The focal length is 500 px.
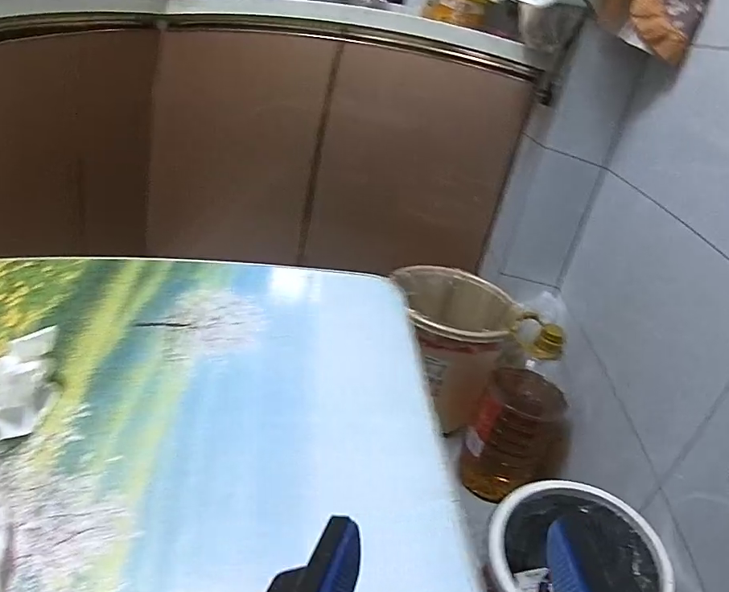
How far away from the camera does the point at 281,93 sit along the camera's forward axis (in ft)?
3.567

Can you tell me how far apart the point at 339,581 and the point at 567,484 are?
582 mm

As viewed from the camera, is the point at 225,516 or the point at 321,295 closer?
the point at 225,516

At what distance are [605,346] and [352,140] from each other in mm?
724

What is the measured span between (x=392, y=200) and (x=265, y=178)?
31.5cm

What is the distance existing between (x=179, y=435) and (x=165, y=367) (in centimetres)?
7.6

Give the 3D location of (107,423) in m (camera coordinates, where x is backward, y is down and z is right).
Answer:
(-0.307, 0.078, -0.184)

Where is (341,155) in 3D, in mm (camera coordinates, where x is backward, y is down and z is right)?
(-1148, -335, -62)

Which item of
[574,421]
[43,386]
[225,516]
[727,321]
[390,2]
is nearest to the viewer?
[225,516]

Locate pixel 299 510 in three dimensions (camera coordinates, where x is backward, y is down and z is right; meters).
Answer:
(-0.271, 0.124, -0.042)

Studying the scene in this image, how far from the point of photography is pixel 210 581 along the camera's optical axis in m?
0.220

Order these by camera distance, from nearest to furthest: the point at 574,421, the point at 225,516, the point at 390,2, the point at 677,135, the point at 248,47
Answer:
the point at 225,516 → the point at 677,135 → the point at 574,421 → the point at 248,47 → the point at 390,2

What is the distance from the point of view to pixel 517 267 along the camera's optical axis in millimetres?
1060

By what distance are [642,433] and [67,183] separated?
1.114 metres

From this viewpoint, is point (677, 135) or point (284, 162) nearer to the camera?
point (677, 135)

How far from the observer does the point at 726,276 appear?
19.66 inches

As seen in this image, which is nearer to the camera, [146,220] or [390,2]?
[146,220]

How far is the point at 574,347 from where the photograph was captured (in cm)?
91.3

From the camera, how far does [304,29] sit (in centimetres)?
101.3

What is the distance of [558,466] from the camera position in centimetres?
86.0

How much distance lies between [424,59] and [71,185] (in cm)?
78.3

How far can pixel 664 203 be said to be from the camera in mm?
682

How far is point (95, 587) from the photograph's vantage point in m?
0.201
